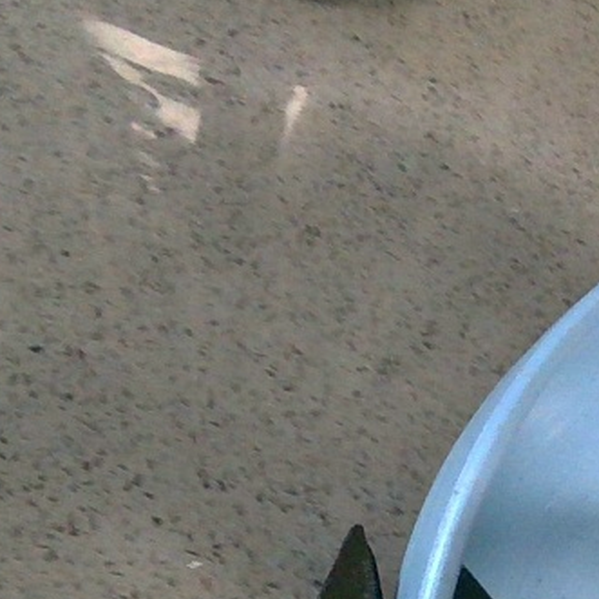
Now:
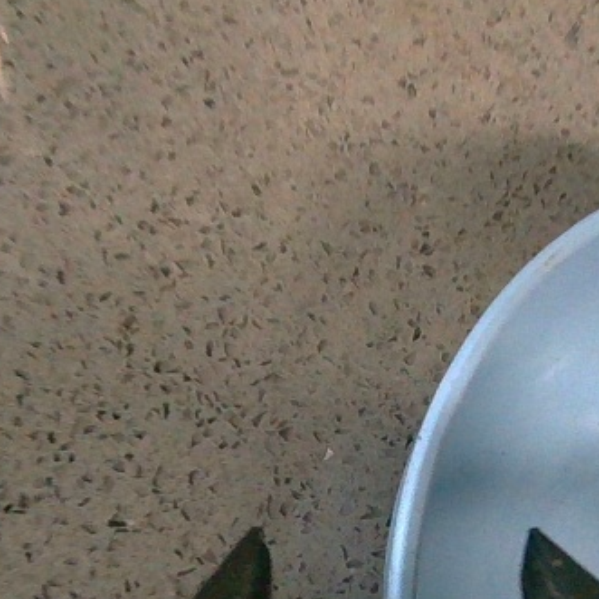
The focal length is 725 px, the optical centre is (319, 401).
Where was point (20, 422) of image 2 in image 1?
hidden
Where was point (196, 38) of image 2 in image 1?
[555, 254]
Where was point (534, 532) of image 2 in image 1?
on the gripper
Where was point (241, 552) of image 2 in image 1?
on the gripper
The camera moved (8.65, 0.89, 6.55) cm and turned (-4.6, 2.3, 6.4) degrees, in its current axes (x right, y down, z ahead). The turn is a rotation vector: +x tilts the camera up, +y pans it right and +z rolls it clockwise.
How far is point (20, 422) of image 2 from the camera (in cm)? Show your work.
Same point in image 1: hidden, so can't triangulate
Estimated depth ≈ 13.6 cm
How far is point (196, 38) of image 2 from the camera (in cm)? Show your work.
Same point in image 1: (555, 254)
Lens distortion: small
Corrected for the turn = (555, 254) rotated by (4.6, -2.3, -6.4) degrees = (507, 170)
Disparity in x = 507 − 196 = 311 px
Pixels from centre = 507 − 319 = 188 px
Depth = (focal length × move right − pixels from centre × move ahead) / disparity = (725 × 8.65 − 188 × 6.55) / 311 = (6271.25 − 1231.4) / 311 = 5039.85 / 311 = 16.2 cm
